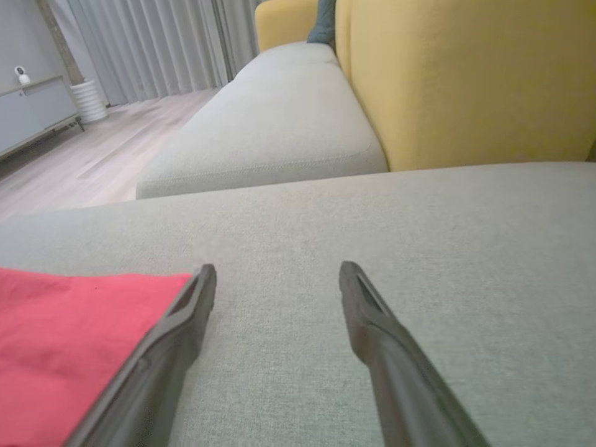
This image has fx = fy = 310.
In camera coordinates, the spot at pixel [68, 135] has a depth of 108.1 inches.
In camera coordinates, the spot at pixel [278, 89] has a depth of 42.5 inches.
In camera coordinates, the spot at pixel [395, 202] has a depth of 14.5 inches.
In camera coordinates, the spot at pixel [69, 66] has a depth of 113.1 inches.
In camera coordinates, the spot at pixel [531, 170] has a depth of 16.5 inches.
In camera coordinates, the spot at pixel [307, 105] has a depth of 33.7 inches.
